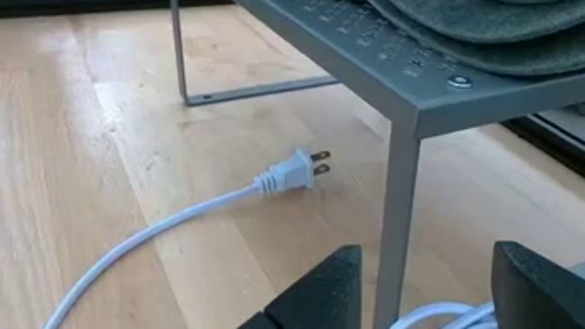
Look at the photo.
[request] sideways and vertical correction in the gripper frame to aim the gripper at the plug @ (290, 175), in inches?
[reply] left 2.6 inches, then down 2.8 inches
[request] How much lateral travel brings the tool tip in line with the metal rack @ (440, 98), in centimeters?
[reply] right 1.1 centimeters
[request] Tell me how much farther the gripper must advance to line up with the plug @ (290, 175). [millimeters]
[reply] 236 millimeters
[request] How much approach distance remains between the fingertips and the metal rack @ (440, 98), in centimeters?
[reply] 8.2 centimeters
